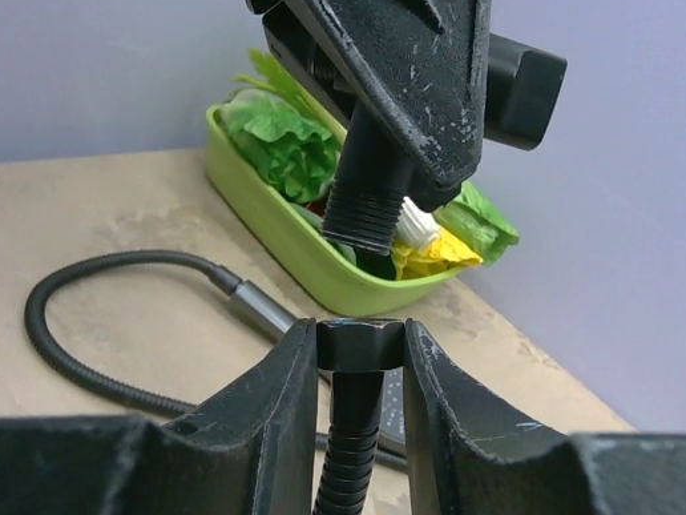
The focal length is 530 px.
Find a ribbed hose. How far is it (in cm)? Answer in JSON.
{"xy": [356, 393], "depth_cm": 14.0}
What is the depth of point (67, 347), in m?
0.398
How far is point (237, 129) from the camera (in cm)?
55.7
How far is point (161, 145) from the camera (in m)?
0.705
